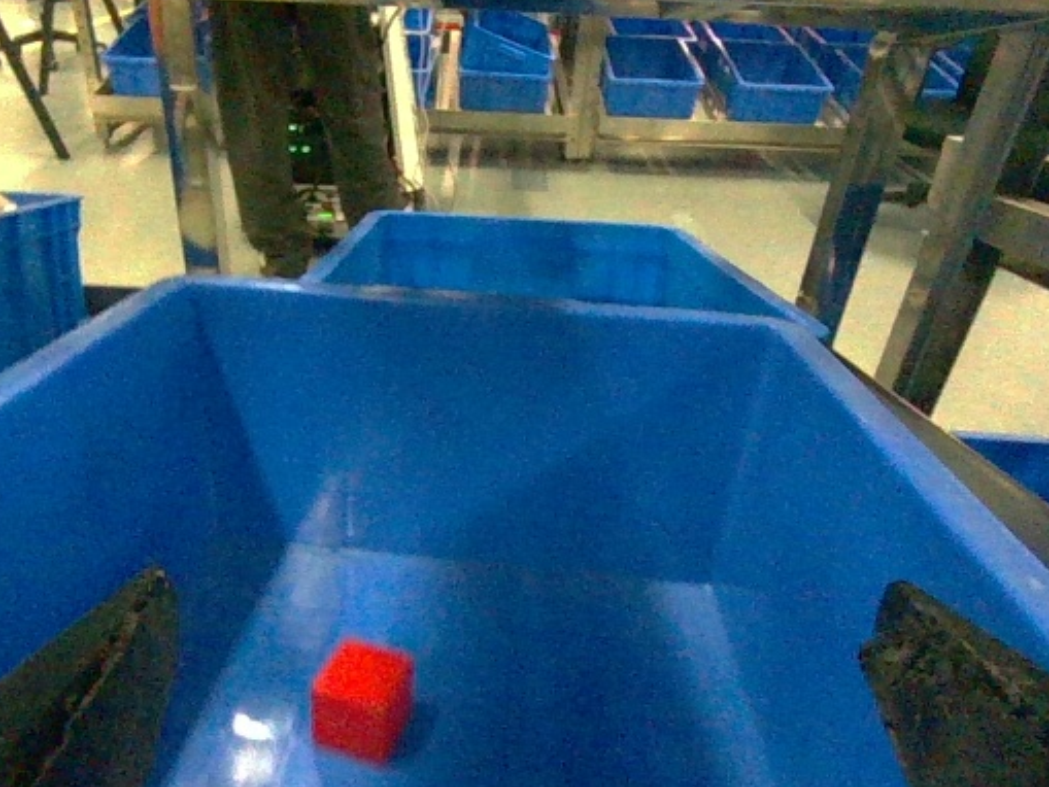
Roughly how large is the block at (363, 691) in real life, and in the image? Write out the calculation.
True size: about 4.9 cm
Endpoints: (348, 754), (375, 646)
Size in pixels = sqrt((375 - 348)^2 + (754 - 646)^2) = 111 px
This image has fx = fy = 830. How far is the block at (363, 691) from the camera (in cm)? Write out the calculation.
Depth = focal length * true size / size in pixels = 830 * 4.9 / 111 = 36.6 cm
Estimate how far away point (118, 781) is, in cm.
8.9
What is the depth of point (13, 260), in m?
0.785
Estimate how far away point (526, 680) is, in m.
0.428
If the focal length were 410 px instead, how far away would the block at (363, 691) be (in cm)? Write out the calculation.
Depth = focal length * true size / size in pixels = 410 * 4.9 / 111 = 18.1 cm
